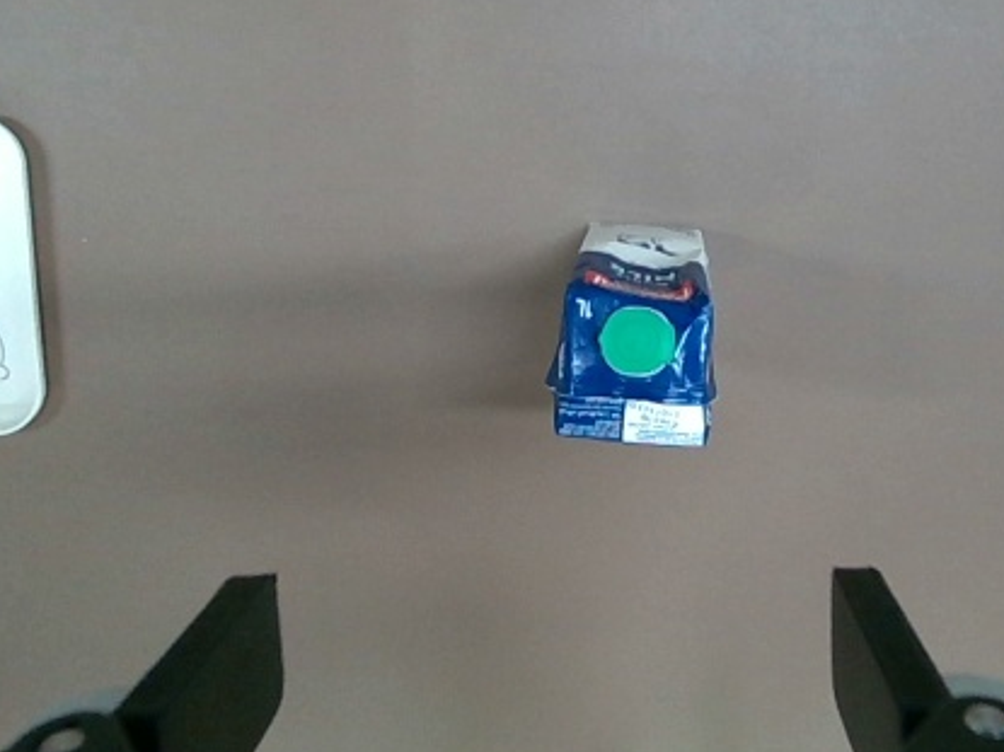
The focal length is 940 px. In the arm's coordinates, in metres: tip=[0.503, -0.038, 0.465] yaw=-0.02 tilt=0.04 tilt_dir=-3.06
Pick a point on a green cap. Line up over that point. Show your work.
Green cap: pixel (637, 339)
Spot straight below the gripper: (610, 300)
Error right in the image ≈ 0.012 m
Error up in the image ≈ -0.017 m
Image right, in the arm's axes = (cos(yaw), sin(yaw)) = (cos(-0.02), sin(-0.02)) = (1.000, -0.020)
Image up, in the arm's axes = (-sin(yaw), cos(yaw)) = (0.020, 1.000)
Move = error right × image right + error up × image up = 0.012 × (1.000, -0.020) + (-0.017) × (0.020, 1.000) = (0.012, -0.017) m
Goal = tip + move = (0.503, -0.038) + (0.012, -0.017) = (0.515, -0.055) m
Distance to move = √(0.012² + (-0.017)²) = 0.021 m
Already lined up (within 0.02 m)? 0.021 ≥ 0.02, so no
